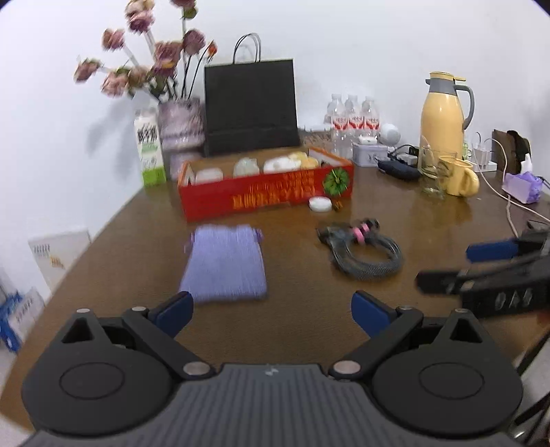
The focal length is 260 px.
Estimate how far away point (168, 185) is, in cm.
67.3
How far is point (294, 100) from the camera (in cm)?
63.7
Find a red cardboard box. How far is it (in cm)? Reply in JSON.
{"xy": [205, 200], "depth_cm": 41.9}
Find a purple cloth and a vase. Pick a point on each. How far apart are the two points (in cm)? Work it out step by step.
Purple cloth: pixel (224, 269), depth ≈ 29.6 cm
Vase: pixel (180, 118), depth ≈ 61.4 cm
Gap across the image ≈ 39.7 cm
Depth gap = 61.4 − 29.6 = 31.8 cm
Total distance = √(gap across the image² + depth gap²) = √(39.7² + 31.8²) = 50.9 cm
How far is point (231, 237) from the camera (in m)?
0.351
